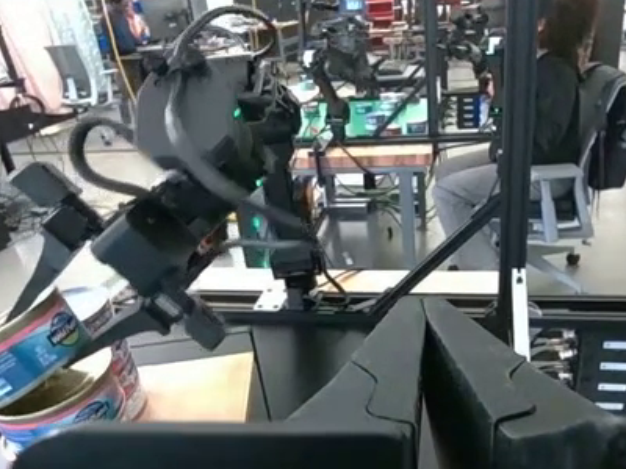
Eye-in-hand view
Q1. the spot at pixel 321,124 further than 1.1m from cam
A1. Yes

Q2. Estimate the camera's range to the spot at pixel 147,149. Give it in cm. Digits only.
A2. 31.6

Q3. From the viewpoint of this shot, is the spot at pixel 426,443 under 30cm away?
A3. No

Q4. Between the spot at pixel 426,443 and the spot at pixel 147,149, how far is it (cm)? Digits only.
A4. 50.6

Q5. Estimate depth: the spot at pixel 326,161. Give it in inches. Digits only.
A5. 75.0

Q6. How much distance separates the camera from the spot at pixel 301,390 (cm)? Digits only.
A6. 74.7

